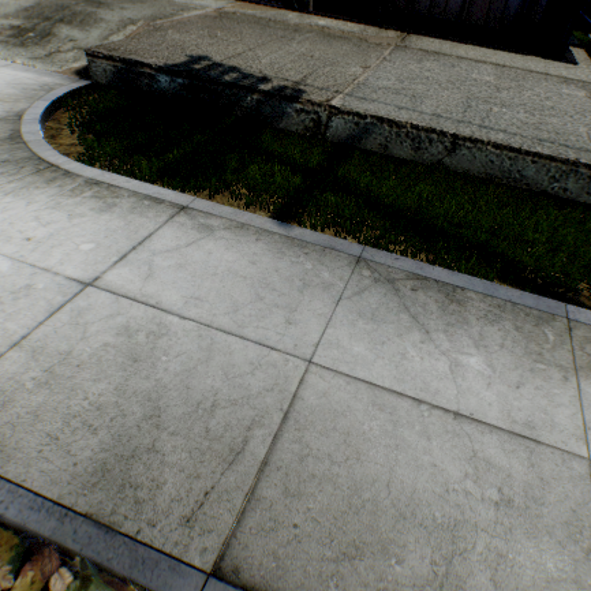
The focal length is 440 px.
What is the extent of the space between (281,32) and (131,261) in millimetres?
7127

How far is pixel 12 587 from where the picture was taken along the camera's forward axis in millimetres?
2357

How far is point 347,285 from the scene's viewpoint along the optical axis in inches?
148

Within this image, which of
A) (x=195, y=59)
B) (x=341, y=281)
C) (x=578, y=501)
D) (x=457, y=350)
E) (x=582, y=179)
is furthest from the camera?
(x=195, y=59)

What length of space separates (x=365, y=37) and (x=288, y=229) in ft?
22.9

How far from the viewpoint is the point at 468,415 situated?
2.91m

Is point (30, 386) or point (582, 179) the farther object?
point (582, 179)

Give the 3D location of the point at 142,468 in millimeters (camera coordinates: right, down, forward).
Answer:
(-822, 932, 2589)

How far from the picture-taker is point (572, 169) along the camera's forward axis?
196 inches

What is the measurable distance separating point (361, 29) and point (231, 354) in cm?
943

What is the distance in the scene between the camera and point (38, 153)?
16.8 ft

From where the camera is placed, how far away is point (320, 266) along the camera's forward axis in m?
3.94

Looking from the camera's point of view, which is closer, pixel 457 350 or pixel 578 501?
pixel 578 501

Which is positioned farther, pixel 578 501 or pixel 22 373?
pixel 22 373

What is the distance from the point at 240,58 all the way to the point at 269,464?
6557 mm

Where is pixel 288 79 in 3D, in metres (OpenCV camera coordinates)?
(-0.09, -3.25, 6.29)

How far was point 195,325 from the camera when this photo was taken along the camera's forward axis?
3.36 m

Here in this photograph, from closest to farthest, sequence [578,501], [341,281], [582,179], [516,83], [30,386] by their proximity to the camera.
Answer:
[578,501] → [30,386] → [341,281] → [582,179] → [516,83]

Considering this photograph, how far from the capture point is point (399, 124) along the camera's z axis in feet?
17.9

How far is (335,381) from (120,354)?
1469 millimetres

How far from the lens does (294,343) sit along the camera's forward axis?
328 cm

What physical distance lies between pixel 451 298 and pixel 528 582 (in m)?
2.05

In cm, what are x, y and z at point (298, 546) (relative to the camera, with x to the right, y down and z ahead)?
(3, 124, 234)
